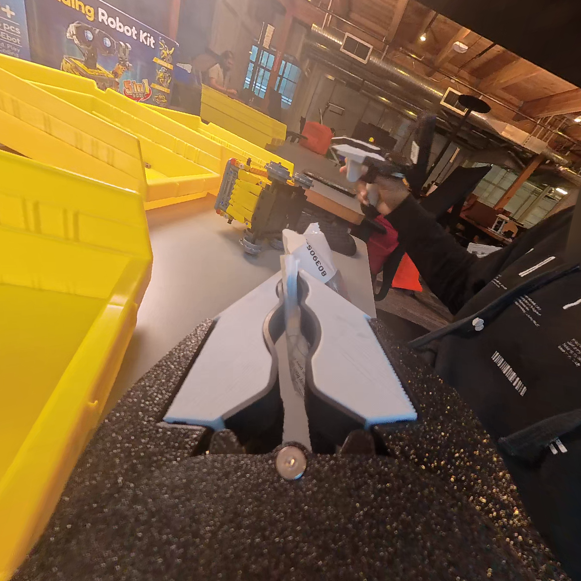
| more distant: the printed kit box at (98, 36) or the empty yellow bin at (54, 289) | printed kit box |
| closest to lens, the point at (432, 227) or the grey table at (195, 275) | grey table at (195, 275) |
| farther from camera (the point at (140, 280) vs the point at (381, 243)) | point at (381, 243) |
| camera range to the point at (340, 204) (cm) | 72 |
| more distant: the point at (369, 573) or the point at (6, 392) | point at (6, 392) |
